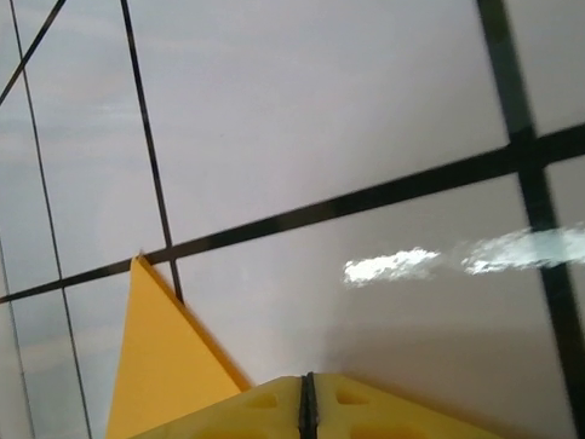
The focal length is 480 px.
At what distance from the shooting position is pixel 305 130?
0.094 m

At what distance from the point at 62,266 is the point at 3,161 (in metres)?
0.093

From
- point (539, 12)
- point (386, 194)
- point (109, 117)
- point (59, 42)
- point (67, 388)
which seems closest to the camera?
point (539, 12)

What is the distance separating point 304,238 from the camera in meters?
0.097

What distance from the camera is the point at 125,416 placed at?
17.3cm

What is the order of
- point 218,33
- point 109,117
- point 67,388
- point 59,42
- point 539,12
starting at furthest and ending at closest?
point 67,388, point 59,42, point 109,117, point 218,33, point 539,12

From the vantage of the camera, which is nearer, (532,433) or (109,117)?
(532,433)

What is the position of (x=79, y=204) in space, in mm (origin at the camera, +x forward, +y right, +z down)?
(184, -82, -6)

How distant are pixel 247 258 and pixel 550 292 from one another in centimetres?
6.6

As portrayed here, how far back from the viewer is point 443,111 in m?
0.072

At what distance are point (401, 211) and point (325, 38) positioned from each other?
0.115 ft

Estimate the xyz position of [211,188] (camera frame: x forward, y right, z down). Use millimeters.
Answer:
(119, -20, -8)

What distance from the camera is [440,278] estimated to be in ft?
0.249

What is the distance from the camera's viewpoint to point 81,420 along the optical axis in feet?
0.691

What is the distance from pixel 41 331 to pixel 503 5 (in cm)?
25.0

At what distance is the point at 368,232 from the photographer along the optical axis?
3.35 inches

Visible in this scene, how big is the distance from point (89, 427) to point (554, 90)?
8.58 inches

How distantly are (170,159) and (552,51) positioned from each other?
0.097m

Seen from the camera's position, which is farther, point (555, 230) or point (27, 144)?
point (27, 144)

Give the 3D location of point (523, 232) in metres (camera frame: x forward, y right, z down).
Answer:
(0.066, 0.032, 0.002)

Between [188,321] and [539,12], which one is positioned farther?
[188,321]

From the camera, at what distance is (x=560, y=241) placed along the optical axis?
0.062 meters

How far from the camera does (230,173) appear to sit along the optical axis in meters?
0.113
